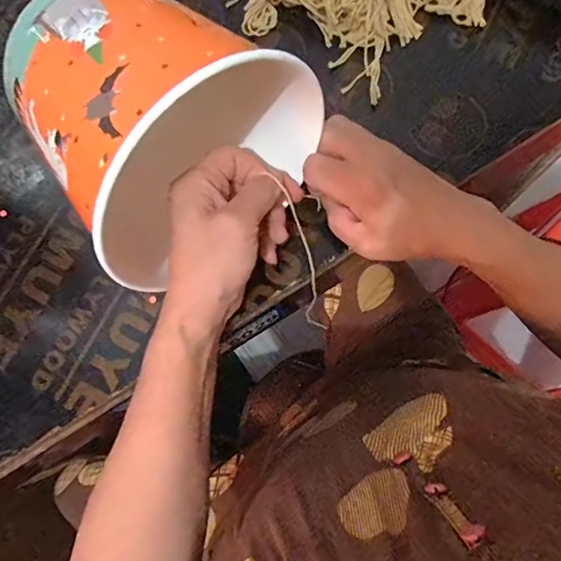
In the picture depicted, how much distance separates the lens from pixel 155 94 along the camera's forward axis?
0.202m

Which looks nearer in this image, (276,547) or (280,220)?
(276,547)

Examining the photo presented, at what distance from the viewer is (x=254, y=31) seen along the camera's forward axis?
0.387 metres

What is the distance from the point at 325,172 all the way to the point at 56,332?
0.773 feet

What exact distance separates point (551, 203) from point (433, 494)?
28.02 inches

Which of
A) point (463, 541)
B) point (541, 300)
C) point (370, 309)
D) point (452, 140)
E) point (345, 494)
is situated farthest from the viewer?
point (370, 309)

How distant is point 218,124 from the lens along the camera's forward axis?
1.085 feet

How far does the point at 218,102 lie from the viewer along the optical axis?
325 millimetres

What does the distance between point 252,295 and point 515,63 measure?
297 millimetres

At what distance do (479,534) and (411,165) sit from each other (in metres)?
0.223

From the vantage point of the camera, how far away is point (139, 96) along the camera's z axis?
20.4cm

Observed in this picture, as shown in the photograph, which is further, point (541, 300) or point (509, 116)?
point (509, 116)

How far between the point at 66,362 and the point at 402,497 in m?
0.254

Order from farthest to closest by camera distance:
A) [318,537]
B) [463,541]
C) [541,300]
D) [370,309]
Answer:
[370,309] > [541,300] > [318,537] > [463,541]

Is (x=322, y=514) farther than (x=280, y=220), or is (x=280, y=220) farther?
(x=280, y=220)

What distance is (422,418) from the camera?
0.282m

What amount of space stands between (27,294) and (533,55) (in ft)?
1.511

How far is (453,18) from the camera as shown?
0.374 metres

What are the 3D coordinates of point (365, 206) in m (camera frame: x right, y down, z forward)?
(0.056, -0.049, 0.290)

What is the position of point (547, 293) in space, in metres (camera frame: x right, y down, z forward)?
(0.192, 0.009, 0.313)

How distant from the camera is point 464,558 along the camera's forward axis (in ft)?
0.601

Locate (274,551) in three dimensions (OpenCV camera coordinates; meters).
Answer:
(-0.003, 0.139, 0.228)

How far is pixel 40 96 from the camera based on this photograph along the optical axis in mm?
240
